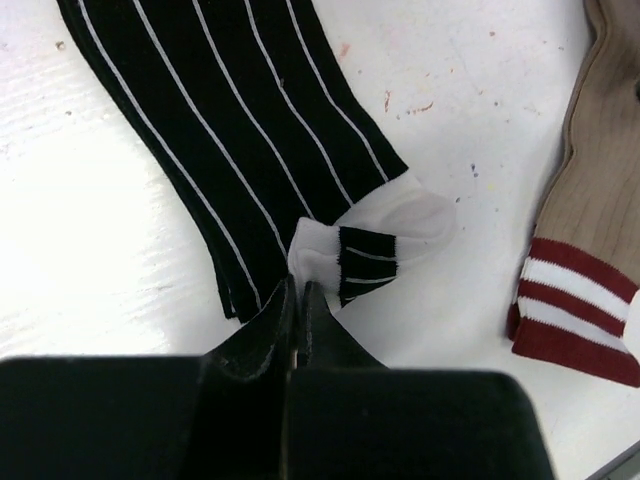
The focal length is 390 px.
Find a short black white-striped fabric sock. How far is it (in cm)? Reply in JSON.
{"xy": [232, 89], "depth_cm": 15.0}
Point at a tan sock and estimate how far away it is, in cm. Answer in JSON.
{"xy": [581, 270], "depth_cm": 19.0}
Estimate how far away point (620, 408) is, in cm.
21.5
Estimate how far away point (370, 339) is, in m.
0.172
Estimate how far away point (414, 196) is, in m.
0.169
